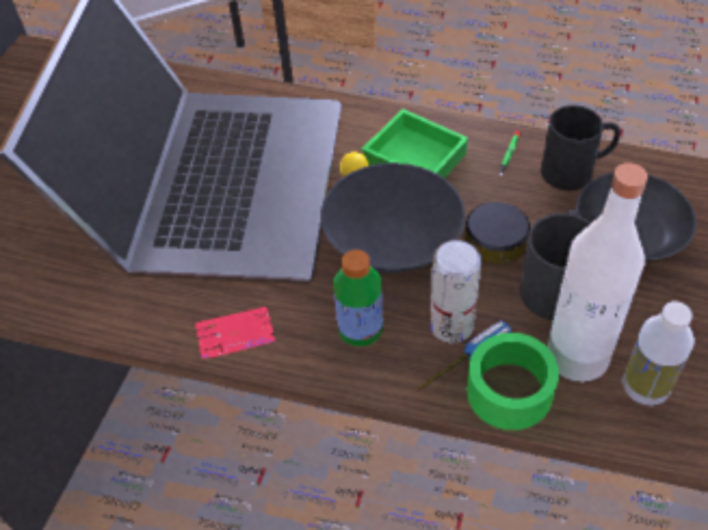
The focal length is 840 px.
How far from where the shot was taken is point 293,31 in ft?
9.16

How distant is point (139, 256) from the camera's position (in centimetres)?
109.6

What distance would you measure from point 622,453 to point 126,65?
0.81 m

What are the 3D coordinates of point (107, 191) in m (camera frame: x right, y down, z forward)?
(-0.300, -0.090, 1.078)

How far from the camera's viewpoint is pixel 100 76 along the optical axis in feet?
3.66

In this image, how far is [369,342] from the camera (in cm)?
100.3

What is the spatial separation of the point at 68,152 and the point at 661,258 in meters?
0.72

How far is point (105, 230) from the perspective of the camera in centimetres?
105.9

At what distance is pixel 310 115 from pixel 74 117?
1.110 feet

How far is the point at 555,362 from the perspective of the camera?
3.019 feet

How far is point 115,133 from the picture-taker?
1.12 meters

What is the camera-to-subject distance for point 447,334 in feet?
3.23

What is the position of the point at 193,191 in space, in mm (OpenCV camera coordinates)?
(-212, -98, 1164)

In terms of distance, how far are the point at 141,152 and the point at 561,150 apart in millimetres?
559

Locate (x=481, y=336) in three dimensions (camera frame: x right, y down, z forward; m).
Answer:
(0.151, 0.085, 0.979)

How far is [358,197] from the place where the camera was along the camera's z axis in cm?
112.9
